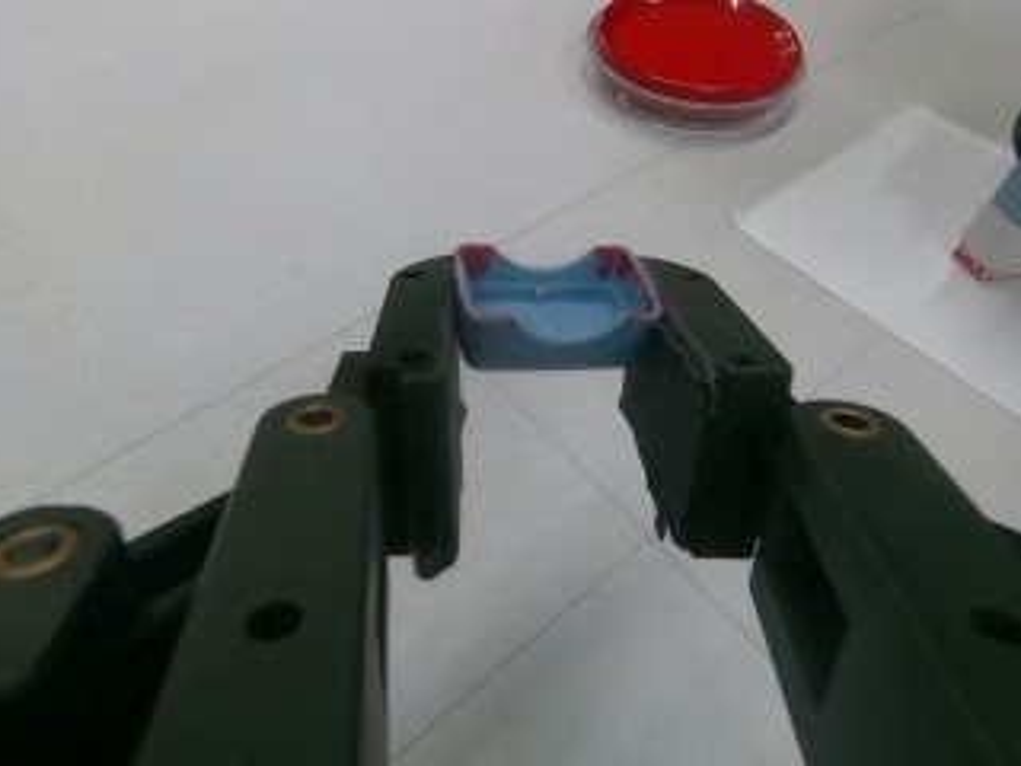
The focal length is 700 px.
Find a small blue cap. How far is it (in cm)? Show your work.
Location: (556, 304)
Opposite edges: (558, 266), (558, 368)
Span in the image = 368 - 266 = 102 px
Actual span ≈ 1.3 cm
Distance from the camera = focal length × actual span / span in the image = 700 × 1.3 / 102 = 8.9 cm
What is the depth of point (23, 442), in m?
0.16
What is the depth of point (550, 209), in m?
0.22
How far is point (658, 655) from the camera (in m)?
0.14
